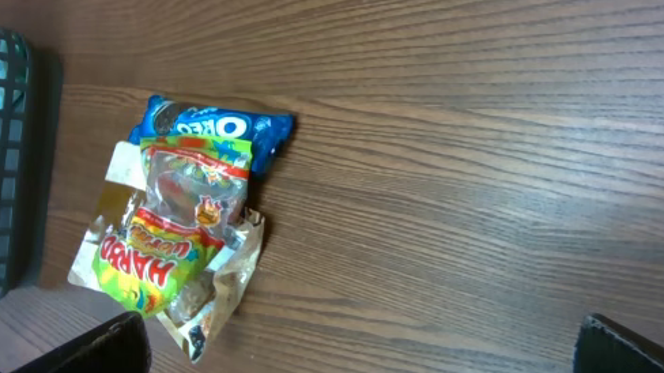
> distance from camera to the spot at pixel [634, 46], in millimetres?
approx. 263 mm
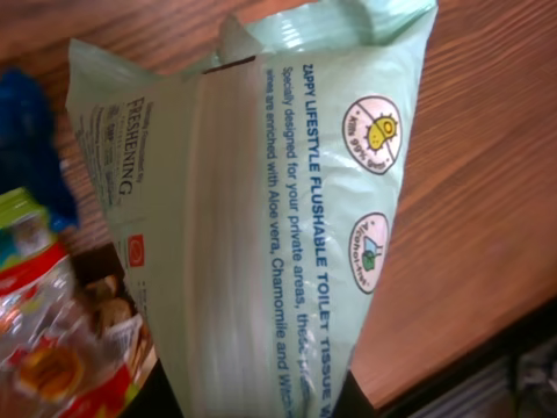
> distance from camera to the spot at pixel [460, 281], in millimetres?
approx. 304 mm
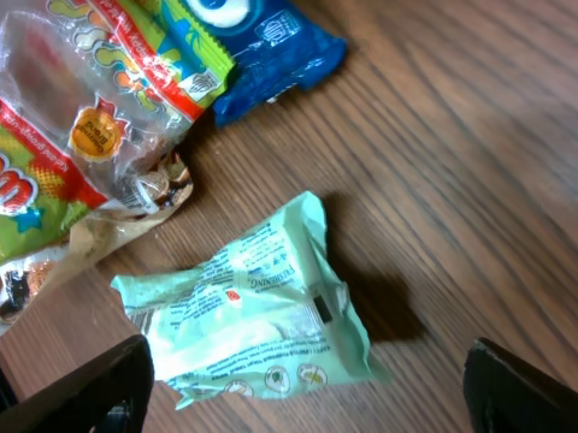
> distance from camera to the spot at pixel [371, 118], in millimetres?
approx. 164 mm
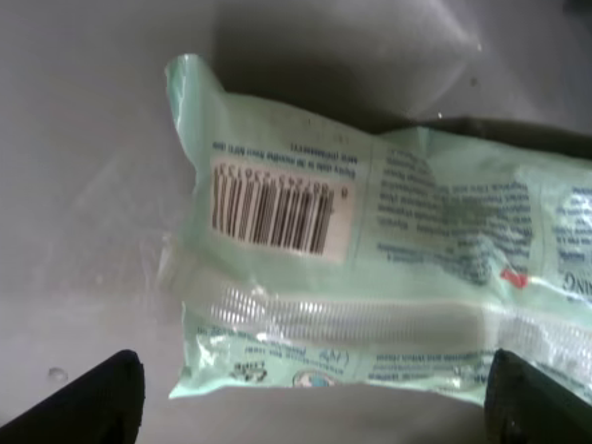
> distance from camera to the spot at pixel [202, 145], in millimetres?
approx. 85 mm
